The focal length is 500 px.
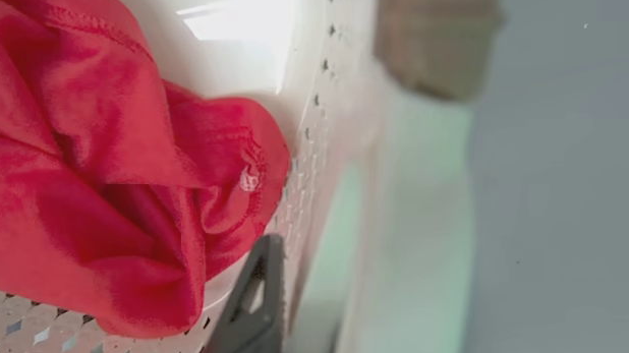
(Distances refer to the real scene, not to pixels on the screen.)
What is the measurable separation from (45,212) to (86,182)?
0.019 metres

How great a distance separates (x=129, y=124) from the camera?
18.4cm

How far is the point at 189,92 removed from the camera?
20.5cm

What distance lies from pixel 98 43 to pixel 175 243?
7.8 cm

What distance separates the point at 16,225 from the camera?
16.9 cm

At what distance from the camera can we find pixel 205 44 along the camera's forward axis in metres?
0.205

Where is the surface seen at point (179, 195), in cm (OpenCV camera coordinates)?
(-5.1, 0.7, 19.0)

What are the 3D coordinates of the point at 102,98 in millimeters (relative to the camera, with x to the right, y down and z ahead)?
(-77, -29, 183)

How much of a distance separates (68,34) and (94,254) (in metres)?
0.080

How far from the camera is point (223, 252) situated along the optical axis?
19.9 cm

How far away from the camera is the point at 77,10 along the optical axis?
18.2 centimetres

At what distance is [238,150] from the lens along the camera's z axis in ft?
0.640

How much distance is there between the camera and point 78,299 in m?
0.174

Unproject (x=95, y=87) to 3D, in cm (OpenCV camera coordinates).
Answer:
(-8.0, -3.2, 18.3)

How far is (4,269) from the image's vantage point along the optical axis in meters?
0.170
